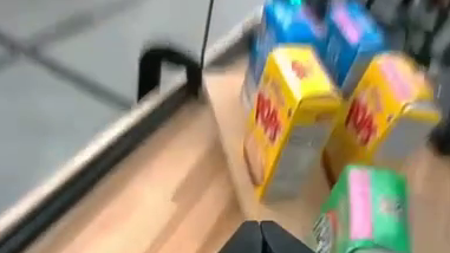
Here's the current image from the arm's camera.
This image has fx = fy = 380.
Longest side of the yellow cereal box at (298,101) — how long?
140 mm
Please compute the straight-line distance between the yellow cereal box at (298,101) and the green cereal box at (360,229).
111 mm
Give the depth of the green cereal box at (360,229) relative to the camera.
223 mm
